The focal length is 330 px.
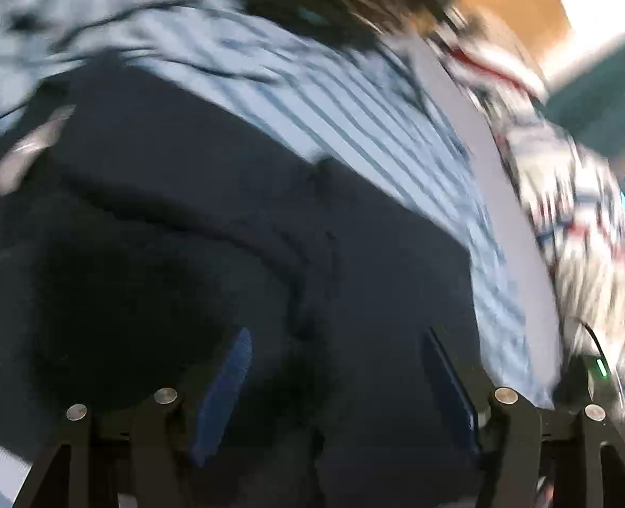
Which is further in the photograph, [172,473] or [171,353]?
[171,353]

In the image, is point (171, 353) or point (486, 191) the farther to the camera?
point (486, 191)

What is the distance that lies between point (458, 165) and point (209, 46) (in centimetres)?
41.0

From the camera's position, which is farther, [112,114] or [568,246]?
[568,246]

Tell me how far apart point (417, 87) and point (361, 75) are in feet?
0.294

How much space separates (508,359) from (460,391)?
359 millimetres

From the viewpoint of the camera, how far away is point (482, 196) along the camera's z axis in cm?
49.3

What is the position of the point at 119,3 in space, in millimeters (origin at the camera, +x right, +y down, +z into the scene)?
(-164, -199, 169)

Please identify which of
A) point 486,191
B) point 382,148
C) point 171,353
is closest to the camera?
point 171,353

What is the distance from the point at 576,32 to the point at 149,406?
1.431 metres

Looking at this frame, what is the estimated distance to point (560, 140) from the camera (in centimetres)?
63.9

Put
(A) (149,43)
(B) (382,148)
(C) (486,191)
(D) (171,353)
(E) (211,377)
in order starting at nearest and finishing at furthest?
(E) (211,377) < (D) (171,353) < (A) (149,43) < (B) (382,148) < (C) (486,191)

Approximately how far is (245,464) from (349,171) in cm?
23.5

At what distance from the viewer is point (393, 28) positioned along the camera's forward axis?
0.361 metres

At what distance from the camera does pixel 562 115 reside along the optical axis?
846 millimetres

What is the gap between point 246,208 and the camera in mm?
200

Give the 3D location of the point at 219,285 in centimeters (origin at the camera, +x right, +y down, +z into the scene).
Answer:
(-5.2, 1.8, 17.5)

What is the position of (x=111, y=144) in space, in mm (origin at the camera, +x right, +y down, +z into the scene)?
(-121, -63, 159)

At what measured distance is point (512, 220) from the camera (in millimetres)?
548

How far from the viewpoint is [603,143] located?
0.750 metres

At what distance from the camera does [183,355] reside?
149 millimetres

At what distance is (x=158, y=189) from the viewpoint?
0.168m

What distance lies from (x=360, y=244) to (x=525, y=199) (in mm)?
599
